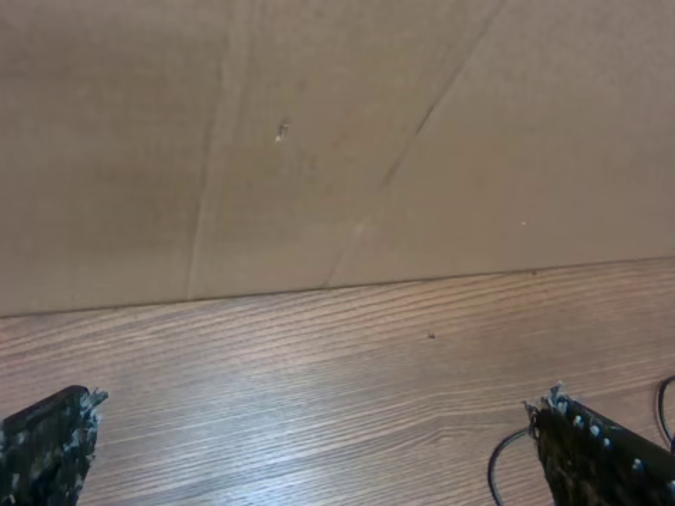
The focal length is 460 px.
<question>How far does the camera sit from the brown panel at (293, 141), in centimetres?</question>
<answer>It's 29.6 cm away.</answer>
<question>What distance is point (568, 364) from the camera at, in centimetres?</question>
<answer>Estimated at 55.6 cm.</answer>
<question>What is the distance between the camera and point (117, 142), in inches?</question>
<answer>Approximately 10.2 in.</answer>
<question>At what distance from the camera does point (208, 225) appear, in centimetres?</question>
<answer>Maybe 35.1 cm.</answer>
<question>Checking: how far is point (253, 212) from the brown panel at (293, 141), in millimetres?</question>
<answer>About 79 mm apart.</answer>
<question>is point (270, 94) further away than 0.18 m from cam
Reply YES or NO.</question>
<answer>YES.</answer>
